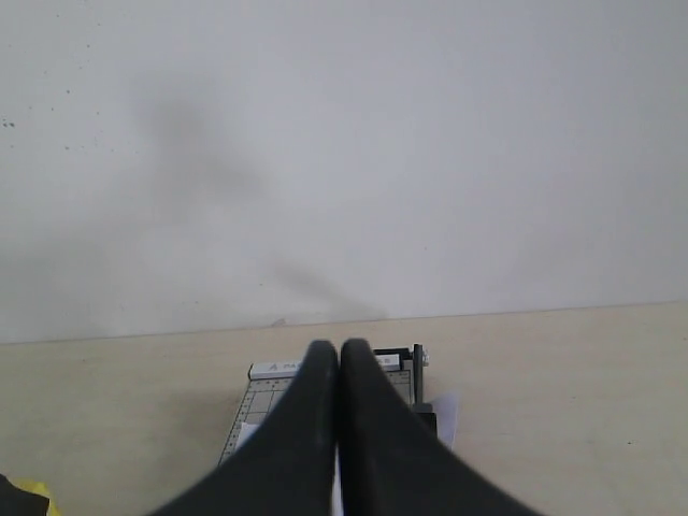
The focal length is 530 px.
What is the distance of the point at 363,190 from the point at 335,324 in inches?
7.78

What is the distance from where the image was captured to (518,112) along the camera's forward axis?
1.893ft

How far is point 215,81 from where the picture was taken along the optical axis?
1.990 feet

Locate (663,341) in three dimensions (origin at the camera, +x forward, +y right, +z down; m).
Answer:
(0.589, 0.356, 0.124)

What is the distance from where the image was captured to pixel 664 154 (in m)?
0.576

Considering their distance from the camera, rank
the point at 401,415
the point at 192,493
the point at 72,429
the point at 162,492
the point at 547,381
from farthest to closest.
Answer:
1. the point at 72,429
2. the point at 547,381
3. the point at 162,492
4. the point at 401,415
5. the point at 192,493

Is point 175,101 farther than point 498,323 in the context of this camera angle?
No

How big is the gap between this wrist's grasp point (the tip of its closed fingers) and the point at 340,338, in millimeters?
581

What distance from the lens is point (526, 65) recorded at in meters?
0.556

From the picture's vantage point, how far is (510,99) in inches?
22.52

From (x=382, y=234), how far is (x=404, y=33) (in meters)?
0.236

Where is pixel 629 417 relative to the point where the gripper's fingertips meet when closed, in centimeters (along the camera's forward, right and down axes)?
(37.8, 27.0, 14.1)

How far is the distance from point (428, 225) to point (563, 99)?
0.661ft

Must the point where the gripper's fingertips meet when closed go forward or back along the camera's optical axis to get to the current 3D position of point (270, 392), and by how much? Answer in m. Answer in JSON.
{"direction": "forward", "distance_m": 0.431}

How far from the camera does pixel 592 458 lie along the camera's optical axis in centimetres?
46.3

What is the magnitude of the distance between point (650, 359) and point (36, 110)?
75.6 cm

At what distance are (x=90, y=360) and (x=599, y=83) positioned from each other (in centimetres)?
71.7

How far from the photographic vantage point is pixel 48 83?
635 millimetres

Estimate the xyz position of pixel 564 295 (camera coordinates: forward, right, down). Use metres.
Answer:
(0.663, 0.281, 0.083)

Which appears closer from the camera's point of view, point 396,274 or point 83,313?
point 396,274

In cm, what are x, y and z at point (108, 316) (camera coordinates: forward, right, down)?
(77.4, -33.3, 12.7)

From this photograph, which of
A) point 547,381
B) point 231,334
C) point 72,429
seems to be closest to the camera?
point 547,381

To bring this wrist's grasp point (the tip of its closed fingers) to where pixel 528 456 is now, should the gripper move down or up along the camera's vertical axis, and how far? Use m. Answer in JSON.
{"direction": "down", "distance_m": 0.167}

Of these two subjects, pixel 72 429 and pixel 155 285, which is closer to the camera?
pixel 72 429

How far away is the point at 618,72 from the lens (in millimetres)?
548

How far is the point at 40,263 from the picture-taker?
749 millimetres

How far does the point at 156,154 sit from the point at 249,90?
5.83 inches
